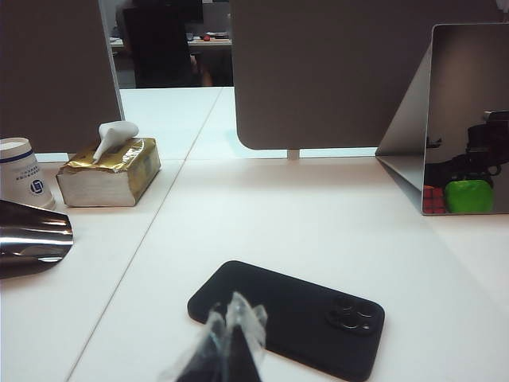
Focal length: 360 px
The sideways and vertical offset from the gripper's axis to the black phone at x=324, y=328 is 2.3 inches to the right and 6.3 inches down.
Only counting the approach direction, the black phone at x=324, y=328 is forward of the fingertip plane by 5.5 inches.
